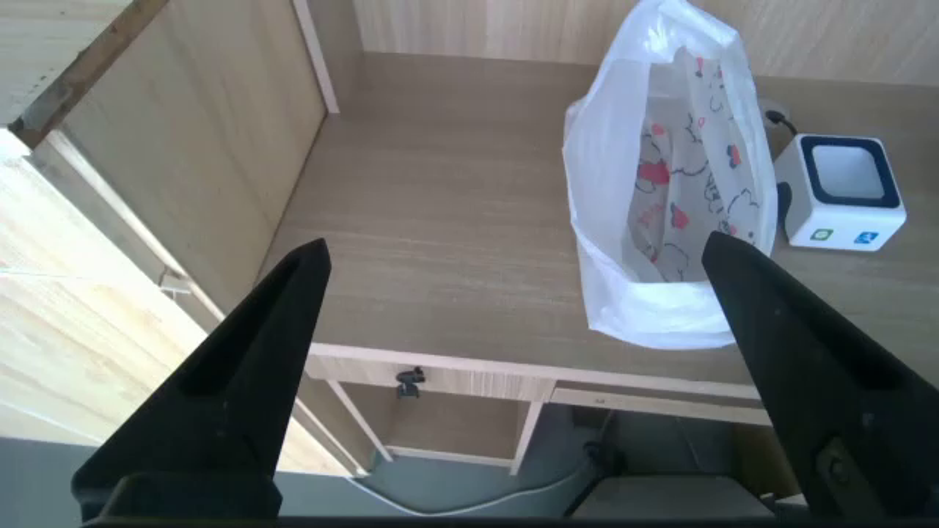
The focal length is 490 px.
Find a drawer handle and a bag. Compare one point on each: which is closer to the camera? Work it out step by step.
Drawer handle: pixel (408, 379), depth: about 48.3 cm
Bag: pixel (666, 151), depth: about 56.5 cm
Depths: 48.3 < 56.5
Closer: drawer handle
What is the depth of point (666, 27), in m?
0.519
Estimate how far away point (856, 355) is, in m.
0.083
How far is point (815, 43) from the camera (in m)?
0.614
